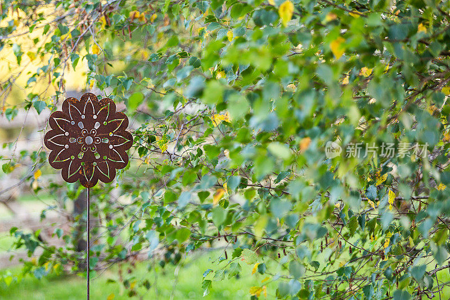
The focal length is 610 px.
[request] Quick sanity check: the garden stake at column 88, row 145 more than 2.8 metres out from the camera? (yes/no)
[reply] no
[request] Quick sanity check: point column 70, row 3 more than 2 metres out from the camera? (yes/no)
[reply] no
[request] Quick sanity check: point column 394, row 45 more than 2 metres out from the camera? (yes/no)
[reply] no
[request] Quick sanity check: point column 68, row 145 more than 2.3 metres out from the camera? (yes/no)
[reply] no
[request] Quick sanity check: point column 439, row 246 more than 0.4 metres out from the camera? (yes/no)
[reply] yes
